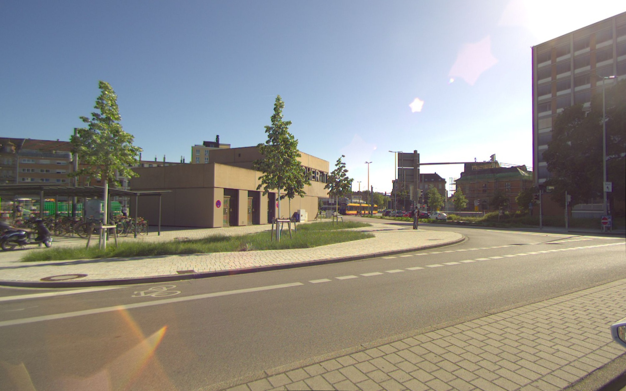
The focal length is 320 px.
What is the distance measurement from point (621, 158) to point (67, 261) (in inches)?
2105

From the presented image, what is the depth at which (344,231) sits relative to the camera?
1721 centimetres

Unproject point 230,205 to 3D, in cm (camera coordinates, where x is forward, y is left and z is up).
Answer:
(2557, 674, -58)

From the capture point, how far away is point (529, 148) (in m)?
73.9

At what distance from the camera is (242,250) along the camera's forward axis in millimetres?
10832

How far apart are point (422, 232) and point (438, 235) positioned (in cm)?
214

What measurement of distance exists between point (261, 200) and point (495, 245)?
66.9 ft

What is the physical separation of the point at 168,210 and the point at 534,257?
23666 mm

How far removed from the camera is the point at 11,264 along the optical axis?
8364 millimetres

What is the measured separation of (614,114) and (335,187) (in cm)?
4019

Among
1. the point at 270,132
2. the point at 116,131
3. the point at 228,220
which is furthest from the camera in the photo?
the point at 228,220

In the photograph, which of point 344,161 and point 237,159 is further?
point 237,159

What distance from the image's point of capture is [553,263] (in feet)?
26.9

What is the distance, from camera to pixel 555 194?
4175 centimetres

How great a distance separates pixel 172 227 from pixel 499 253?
19.3 meters

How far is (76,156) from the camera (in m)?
11.5

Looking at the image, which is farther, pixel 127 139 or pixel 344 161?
pixel 344 161

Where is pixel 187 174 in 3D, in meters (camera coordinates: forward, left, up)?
(24.10, 9.56, 1.67)

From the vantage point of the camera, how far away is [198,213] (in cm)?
2365

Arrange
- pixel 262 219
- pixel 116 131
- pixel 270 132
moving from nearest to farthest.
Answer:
pixel 116 131
pixel 270 132
pixel 262 219

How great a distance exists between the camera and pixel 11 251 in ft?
37.5

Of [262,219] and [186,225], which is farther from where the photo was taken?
[262,219]

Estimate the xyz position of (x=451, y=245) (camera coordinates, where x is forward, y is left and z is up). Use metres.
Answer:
(12.52, -5.31, -1.78)
